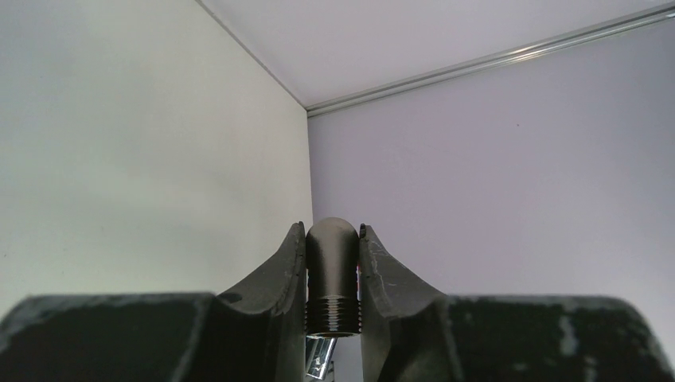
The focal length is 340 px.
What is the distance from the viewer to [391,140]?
0.98 meters

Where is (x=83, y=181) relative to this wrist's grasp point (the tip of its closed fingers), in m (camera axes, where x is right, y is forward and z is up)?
(-0.286, 0.230, 0.029)

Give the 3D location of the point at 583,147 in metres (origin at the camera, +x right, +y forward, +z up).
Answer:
(0.581, 0.805, 0.106)

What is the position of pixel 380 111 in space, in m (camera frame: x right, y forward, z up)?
(0.123, 1.012, 0.238)

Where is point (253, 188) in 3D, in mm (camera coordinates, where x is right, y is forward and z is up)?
(-175, 697, 8)

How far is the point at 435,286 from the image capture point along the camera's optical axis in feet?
2.77

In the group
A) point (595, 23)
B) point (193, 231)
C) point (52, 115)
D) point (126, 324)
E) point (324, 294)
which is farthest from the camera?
point (595, 23)

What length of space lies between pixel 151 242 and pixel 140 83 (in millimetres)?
224

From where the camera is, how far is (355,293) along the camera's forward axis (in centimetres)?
7.7

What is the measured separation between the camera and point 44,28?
371mm

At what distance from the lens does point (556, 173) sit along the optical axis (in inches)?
31.99

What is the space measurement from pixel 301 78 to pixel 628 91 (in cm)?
80.1

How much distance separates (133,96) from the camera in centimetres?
46.2

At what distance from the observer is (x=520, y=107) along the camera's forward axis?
87.6 centimetres

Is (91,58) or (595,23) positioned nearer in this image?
(91,58)

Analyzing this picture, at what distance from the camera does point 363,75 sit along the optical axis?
94.2cm

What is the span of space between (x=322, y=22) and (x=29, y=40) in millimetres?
530

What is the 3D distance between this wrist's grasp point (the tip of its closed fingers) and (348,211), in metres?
0.82

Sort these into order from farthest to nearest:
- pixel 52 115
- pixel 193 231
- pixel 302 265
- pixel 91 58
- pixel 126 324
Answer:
pixel 193 231 > pixel 91 58 > pixel 52 115 > pixel 302 265 > pixel 126 324

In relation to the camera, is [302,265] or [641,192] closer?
[302,265]

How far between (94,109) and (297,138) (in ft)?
1.86

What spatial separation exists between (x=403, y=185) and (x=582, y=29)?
1.924ft

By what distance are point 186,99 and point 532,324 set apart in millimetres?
615

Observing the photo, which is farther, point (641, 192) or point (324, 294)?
point (641, 192)

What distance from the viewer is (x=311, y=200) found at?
961 millimetres

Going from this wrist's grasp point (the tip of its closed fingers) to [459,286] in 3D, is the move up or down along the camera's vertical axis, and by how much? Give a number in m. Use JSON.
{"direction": "down", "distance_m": 0.211}

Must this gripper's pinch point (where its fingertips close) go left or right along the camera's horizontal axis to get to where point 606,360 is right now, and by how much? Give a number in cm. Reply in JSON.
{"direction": "right", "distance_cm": 2.6}
